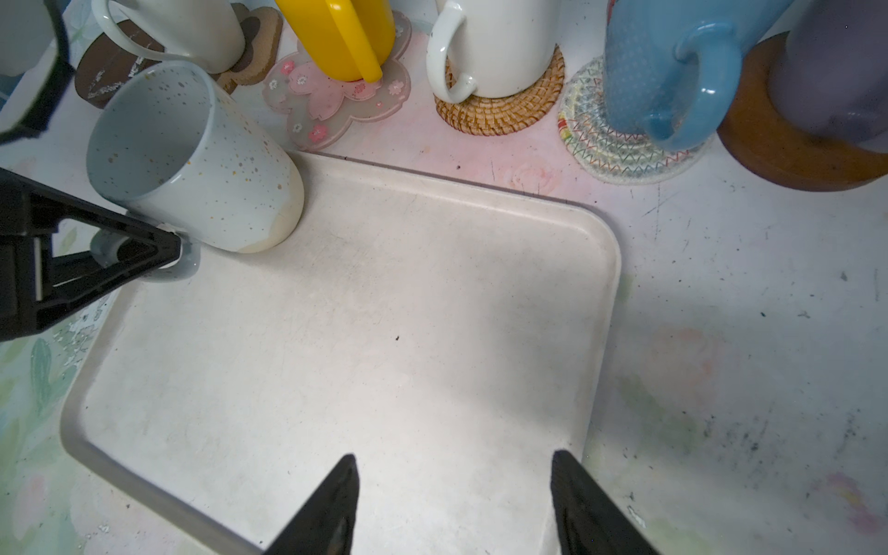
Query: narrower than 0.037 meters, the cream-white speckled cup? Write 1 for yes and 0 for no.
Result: 0
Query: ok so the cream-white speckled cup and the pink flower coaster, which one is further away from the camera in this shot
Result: The pink flower coaster.
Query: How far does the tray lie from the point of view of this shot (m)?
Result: 0.225 meters.
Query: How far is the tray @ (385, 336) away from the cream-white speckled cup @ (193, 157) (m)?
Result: 0.152 meters.
